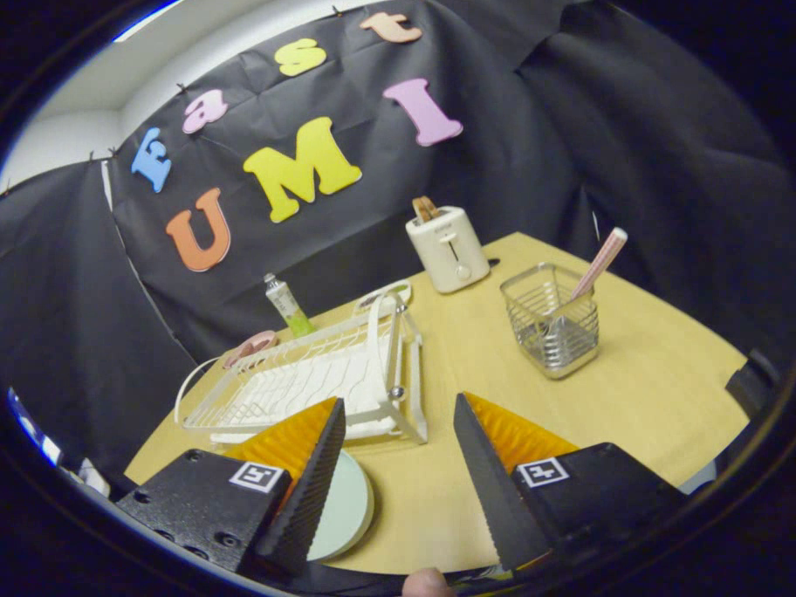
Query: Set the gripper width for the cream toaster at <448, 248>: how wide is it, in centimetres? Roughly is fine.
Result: The real width of the cream toaster at <448, 248> is roughly 12 centimetres.
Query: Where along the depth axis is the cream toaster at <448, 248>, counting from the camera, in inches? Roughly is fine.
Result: From where the picture was taken, the cream toaster at <448, 248> is about 21 inches away.
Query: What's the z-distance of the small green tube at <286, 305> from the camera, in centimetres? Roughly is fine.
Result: The z-distance from the camera to the small green tube at <286, 305> is 68 centimetres.
